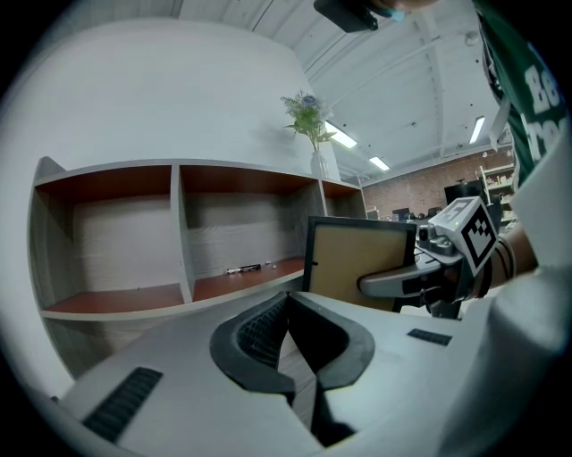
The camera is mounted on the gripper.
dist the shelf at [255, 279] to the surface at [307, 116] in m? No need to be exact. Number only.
0.50
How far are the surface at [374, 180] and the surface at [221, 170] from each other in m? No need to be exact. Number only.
7.17
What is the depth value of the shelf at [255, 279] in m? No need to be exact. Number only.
0.27
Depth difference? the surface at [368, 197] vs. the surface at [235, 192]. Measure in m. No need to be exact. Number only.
5.82
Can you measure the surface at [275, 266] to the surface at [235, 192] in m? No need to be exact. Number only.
0.24
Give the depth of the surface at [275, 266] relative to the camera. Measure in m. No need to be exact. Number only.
0.35
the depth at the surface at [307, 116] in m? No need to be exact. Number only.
0.36
